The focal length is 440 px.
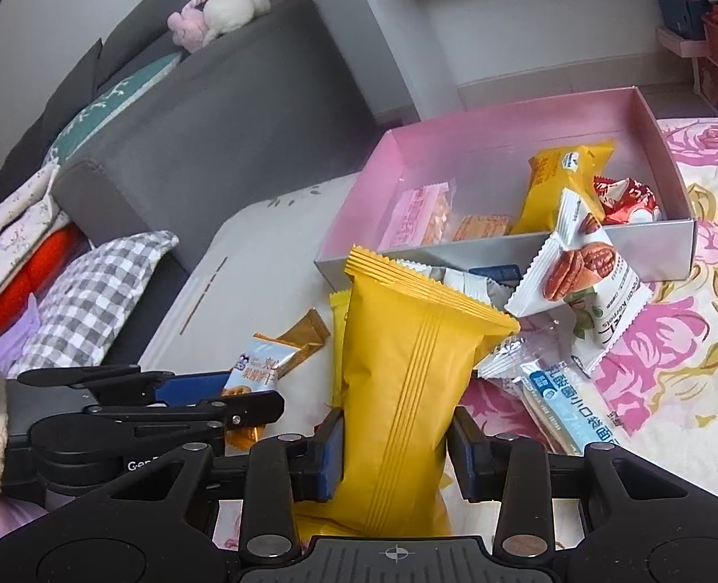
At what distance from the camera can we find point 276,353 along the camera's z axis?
256mm

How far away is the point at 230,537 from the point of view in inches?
9.29

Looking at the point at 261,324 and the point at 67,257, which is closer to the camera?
the point at 261,324

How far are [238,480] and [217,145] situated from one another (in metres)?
0.71

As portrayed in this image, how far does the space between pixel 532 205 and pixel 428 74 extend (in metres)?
0.79

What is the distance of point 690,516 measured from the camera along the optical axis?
0.05 metres

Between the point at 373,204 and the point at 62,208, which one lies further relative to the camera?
the point at 62,208

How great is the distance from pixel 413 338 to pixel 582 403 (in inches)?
4.02

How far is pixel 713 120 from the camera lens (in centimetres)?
29.2

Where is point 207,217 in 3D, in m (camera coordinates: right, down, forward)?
(-0.245, -0.121, 0.672)

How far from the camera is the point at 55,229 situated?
58.7 cm

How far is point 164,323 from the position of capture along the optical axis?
1.544 feet

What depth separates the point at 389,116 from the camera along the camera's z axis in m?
1.24

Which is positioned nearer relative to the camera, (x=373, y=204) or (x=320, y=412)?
(x=320, y=412)

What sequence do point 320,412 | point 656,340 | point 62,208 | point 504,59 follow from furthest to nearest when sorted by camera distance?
point 504,59
point 62,208
point 320,412
point 656,340

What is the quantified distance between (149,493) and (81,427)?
0.11 metres

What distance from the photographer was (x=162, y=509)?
0.06 meters

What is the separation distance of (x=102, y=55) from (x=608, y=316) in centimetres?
152.9

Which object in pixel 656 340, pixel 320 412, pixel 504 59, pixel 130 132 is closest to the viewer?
pixel 656 340

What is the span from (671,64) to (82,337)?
1.44m

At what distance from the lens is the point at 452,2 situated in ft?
3.19

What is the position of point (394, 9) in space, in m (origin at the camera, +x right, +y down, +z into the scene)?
(0.060, -0.593, 0.777)

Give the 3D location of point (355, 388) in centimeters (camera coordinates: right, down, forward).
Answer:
(-0.1, 2.9, 12.8)
